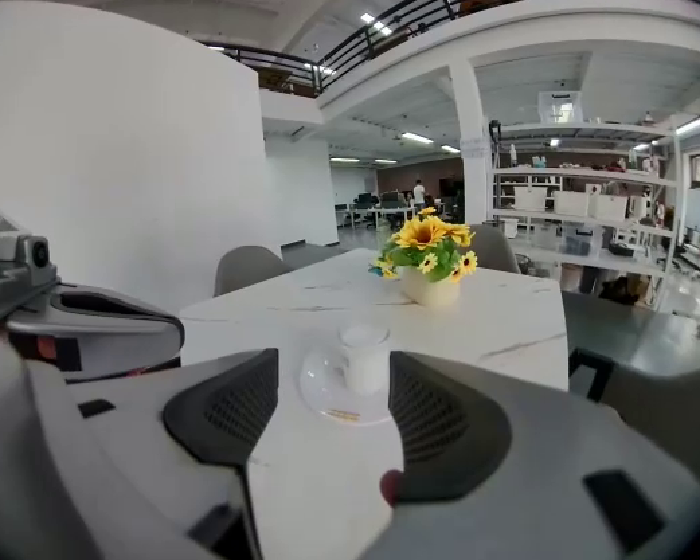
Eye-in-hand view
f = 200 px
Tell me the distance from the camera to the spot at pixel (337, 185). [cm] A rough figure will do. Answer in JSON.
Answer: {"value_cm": 540}
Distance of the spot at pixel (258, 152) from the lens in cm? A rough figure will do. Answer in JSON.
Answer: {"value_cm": 117}
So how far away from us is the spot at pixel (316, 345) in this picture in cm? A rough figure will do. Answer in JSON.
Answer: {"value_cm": 32}
